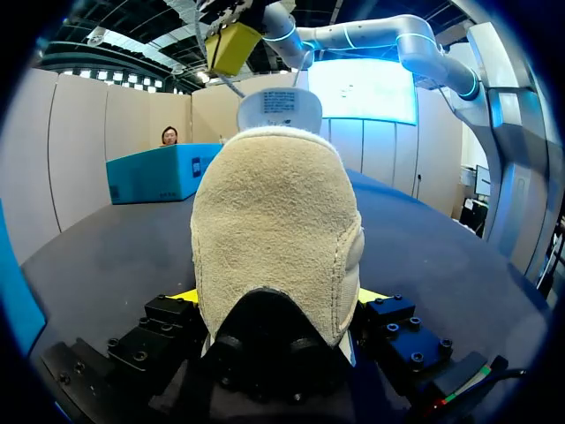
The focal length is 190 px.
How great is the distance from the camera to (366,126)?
6.095ft

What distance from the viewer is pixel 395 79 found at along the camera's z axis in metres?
1.068

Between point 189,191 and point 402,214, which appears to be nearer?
point 402,214

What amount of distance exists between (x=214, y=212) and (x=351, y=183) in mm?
628

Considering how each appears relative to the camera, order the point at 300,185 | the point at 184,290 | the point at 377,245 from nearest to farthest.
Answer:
1. the point at 300,185
2. the point at 184,290
3. the point at 377,245

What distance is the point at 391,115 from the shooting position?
4.129 feet

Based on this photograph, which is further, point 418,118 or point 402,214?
point 418,118

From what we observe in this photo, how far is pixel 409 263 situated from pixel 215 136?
2.780m

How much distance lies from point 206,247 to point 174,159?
416 millimetres

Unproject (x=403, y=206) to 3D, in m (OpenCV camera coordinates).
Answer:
(0.294, -0.024, 0.381)

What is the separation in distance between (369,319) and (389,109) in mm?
1794

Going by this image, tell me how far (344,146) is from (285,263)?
228.5 centimetres

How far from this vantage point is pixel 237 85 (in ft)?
6.909

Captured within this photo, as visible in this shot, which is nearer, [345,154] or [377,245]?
[377,245]

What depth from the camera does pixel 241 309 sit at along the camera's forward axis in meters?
0.053

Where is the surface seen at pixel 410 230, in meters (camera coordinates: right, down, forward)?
(0.215, 0.024, 0.255)

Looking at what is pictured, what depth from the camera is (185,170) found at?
0.427m

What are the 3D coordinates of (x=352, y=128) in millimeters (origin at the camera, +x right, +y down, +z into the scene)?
(850, -1040, 1924)

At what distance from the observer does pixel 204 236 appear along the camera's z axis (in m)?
0.063

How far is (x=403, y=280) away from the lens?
15.2 centimetres

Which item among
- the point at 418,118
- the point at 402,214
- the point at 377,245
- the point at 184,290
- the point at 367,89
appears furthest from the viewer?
the point at 418,118

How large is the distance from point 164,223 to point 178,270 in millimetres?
164

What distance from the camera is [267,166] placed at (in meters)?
0.057
